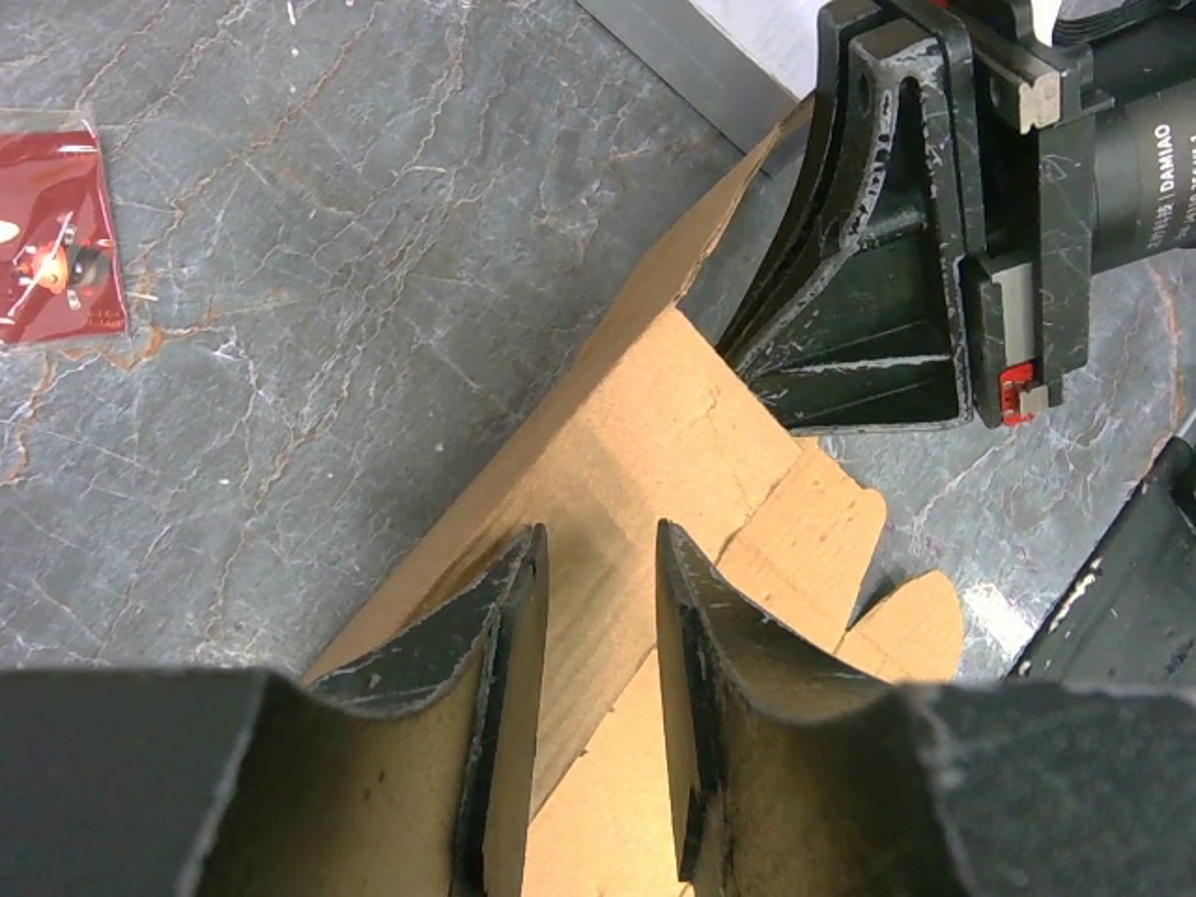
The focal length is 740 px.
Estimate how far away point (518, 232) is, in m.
0.25
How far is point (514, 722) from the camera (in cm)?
9.3
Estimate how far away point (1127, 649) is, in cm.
31.4
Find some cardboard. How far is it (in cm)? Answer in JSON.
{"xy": [649, 434], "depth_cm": 16.2}
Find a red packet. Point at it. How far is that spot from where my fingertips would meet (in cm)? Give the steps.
Where the fingertips would meet: at (597, 546), depth ≈ 14.9 cm
Red packet: at (60, 271), depth ≈ 20.4 cm
Ahead = object depth − fingertip depth = 20.4 − 14.9 = 5.5 cm
Right of the fingertips ≈ -15.2 cm
Down from the fingertips ≈ -7.0 cm
Total distance = √(ahead² + right² + down²) = √(5.5² + (-15.2)² + (-7.0)²) = 17.6 cm
